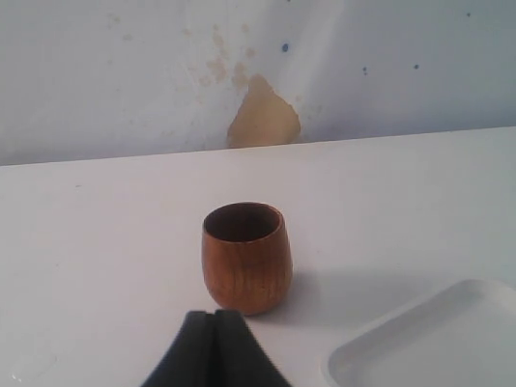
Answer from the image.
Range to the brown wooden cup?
359 mm
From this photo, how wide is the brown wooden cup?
71 mm
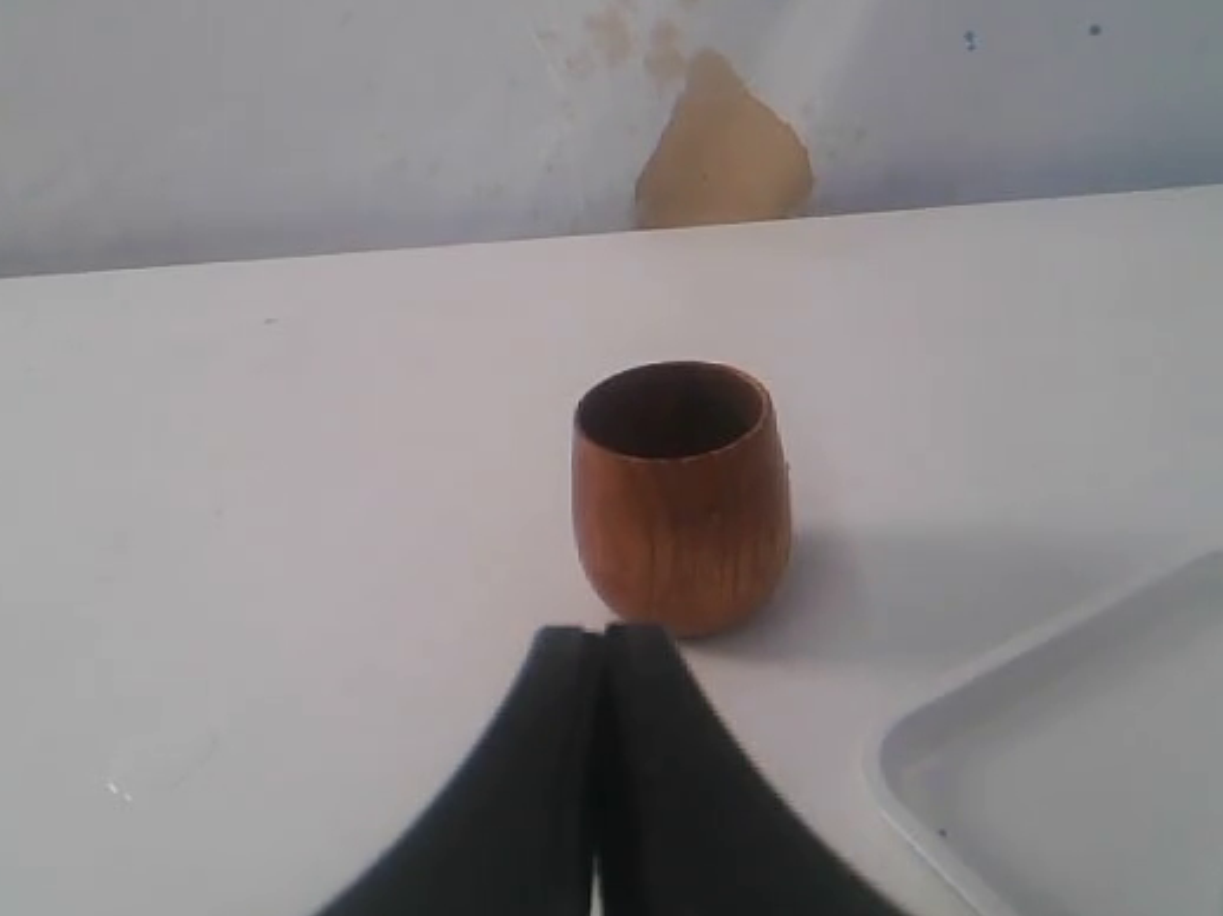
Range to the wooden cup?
360 mm
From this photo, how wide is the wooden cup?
72 mm
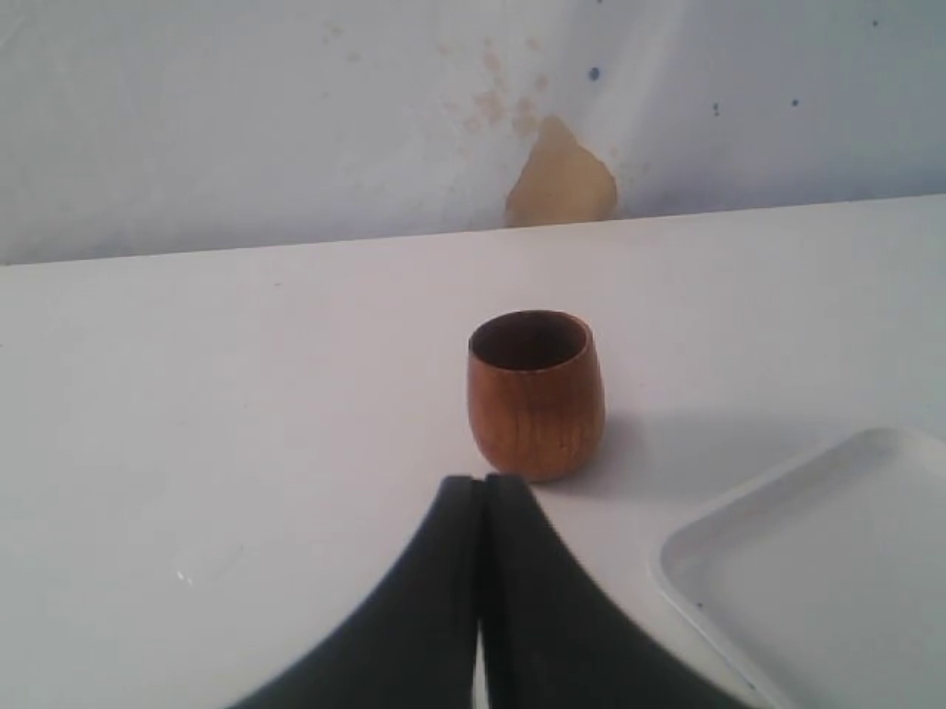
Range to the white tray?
320 mm
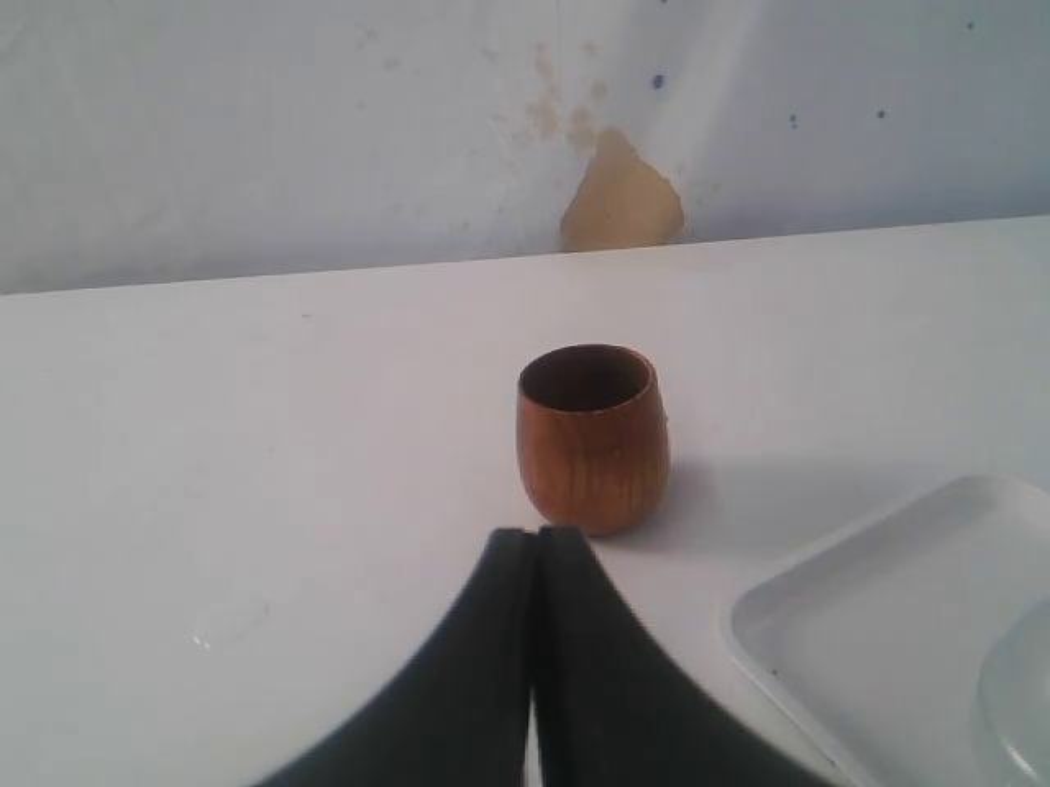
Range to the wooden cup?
360 mm
